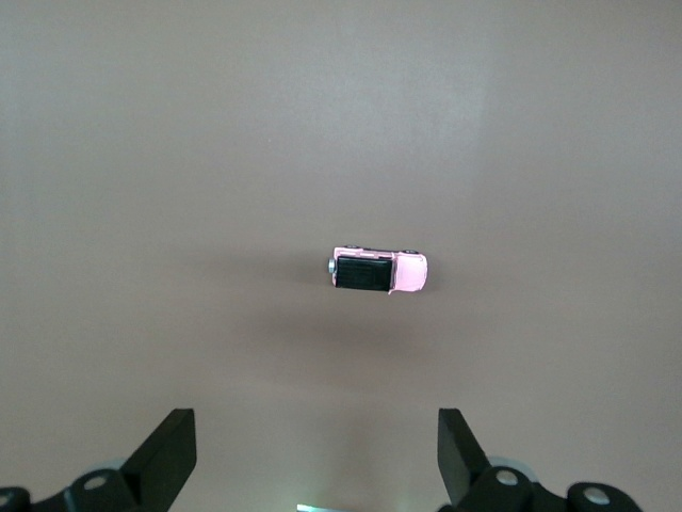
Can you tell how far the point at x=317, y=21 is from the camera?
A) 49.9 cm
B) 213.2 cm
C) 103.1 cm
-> A
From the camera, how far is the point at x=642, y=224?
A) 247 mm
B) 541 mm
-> B
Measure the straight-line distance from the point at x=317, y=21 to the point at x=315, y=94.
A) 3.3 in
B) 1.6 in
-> A
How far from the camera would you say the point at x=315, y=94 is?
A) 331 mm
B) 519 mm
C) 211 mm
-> B
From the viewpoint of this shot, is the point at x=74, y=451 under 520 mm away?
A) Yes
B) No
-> B
